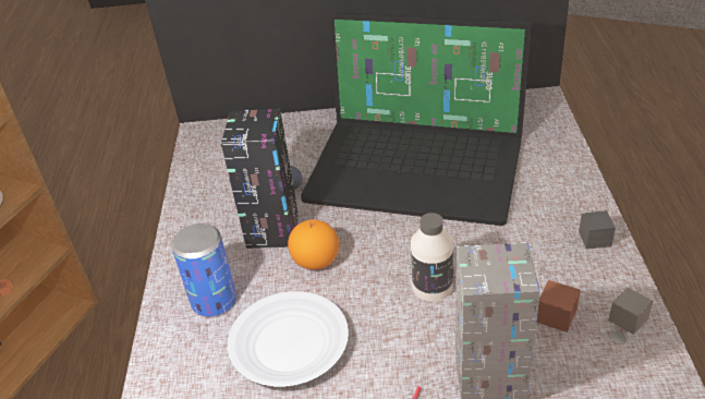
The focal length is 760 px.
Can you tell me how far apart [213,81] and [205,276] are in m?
0.533

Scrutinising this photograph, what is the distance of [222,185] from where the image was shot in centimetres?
127.7

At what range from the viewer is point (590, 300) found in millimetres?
1019

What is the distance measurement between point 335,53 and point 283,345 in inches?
21.13

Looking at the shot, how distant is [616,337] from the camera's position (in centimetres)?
96.6

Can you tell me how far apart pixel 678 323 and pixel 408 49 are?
122.9cm

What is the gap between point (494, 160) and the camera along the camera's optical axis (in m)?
1.247

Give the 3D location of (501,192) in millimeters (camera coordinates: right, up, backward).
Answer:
(233, 11, -1186)

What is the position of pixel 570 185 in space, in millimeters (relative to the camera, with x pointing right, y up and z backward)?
(344, 22, -1203)

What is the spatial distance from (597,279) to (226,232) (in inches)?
21.90

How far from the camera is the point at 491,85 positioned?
1253 mm

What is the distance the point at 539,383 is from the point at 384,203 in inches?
15.25

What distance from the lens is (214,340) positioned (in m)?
1.019

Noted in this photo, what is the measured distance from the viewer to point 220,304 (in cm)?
103.8

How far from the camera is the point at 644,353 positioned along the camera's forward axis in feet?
3.102

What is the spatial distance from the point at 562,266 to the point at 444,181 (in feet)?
0.800

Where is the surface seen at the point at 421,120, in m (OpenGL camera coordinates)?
(0.119, 0.137, -1.325)

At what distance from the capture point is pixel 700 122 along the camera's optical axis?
8.811 feet
